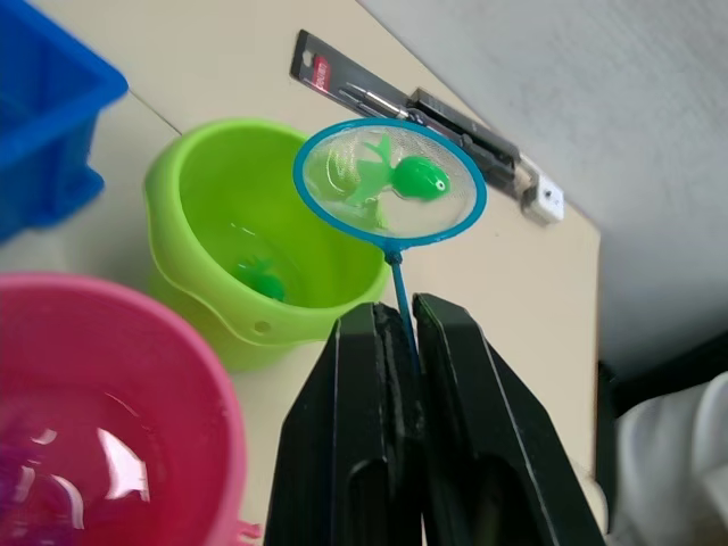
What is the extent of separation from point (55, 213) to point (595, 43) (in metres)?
0.58

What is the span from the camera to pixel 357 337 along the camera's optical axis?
7.4 cm

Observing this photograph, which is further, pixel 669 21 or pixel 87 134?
pixel 669 21

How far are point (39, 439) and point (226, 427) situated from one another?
9.8 centimetres

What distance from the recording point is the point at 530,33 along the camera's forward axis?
1.774ft

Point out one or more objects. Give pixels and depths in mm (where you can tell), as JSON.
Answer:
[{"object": "round blue-hooped net", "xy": [388, 183]}, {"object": "small green plastic fish", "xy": [419, 175], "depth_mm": 178}]

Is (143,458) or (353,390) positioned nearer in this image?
(353,390)

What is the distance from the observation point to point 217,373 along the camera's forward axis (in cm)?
15.5

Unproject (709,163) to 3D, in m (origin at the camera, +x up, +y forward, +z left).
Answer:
(0.141, 0.566, -0.448)

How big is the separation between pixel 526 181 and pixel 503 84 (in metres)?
0.14

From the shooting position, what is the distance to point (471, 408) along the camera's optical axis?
61 millimetres

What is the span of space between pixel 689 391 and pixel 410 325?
657mm

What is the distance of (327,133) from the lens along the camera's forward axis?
0.608 feet

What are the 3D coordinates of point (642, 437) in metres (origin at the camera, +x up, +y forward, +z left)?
(-0.205, 0.545, -0.347)

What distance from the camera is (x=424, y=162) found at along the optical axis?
0.18 m

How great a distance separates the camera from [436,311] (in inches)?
3.10

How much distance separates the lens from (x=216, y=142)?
0.705 ft

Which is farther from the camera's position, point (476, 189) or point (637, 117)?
point (637, 117)
